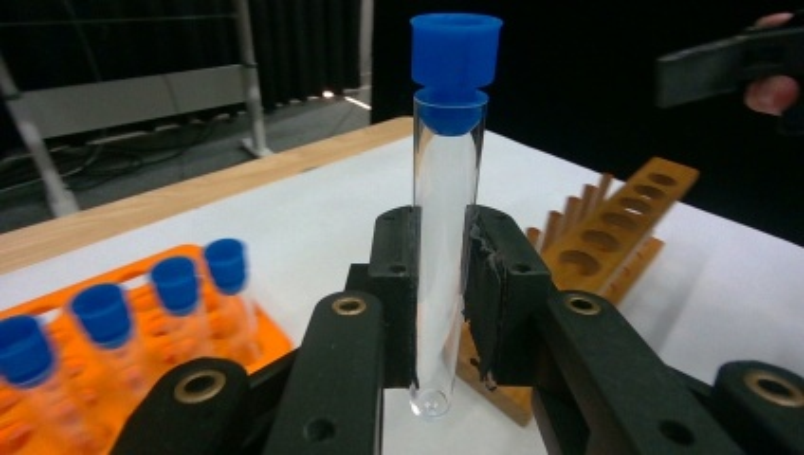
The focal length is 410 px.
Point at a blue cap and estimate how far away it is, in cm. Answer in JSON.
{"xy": [99, 308], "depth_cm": 13.4}
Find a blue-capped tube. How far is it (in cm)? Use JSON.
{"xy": [456, 38], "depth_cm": 6.1}
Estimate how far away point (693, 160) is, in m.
0.86
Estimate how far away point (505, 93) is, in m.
1.19
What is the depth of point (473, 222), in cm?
8.1
